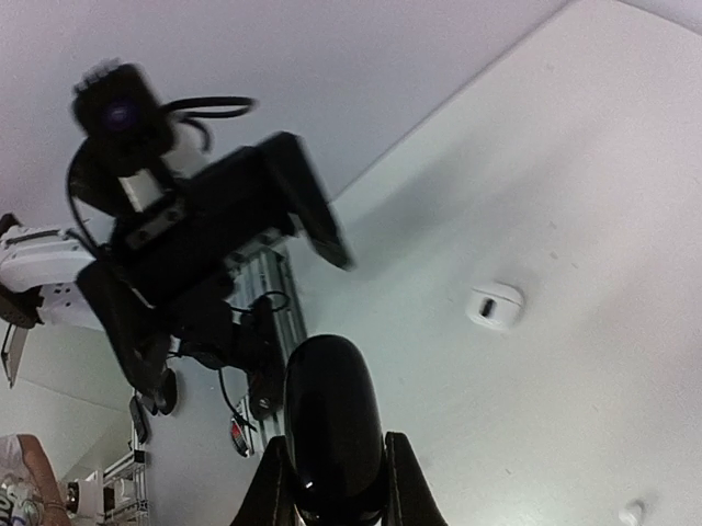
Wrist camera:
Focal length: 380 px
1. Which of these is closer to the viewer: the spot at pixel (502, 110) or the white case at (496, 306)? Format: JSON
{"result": "white case at (496, 306)"}
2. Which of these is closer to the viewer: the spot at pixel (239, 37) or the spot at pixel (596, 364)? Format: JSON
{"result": "spot at pixel (596, 364)"}
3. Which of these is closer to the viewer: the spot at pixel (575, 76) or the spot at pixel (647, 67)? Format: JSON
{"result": "spot at pixel (647, 67)"}
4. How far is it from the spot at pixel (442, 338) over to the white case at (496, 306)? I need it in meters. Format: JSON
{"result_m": 0.075}
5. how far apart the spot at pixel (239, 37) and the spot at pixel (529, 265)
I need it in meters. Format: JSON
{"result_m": 0.436}
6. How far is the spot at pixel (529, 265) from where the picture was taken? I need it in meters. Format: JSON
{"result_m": 0.356}
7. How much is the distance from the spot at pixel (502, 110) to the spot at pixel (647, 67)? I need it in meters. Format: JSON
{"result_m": 0.217}
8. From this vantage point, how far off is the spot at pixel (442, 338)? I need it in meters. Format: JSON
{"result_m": 0.391}
